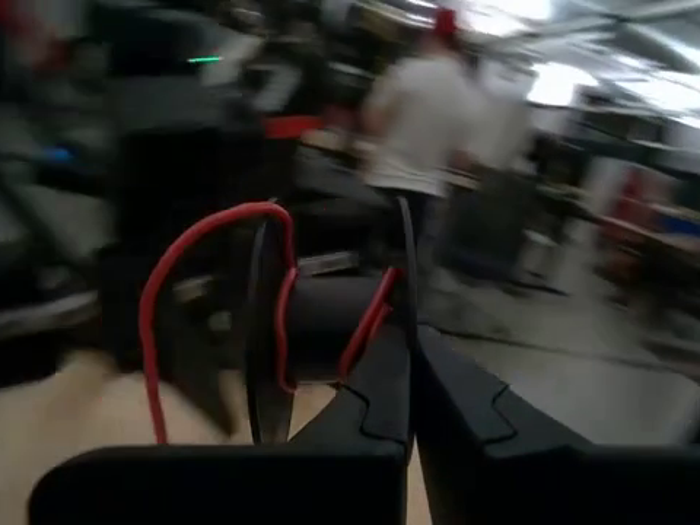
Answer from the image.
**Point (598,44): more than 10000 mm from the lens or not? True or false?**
False

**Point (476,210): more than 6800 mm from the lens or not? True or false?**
False

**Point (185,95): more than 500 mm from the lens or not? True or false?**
False

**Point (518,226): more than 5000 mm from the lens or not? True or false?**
False

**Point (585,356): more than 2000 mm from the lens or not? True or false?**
True

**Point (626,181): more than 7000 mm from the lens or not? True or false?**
False

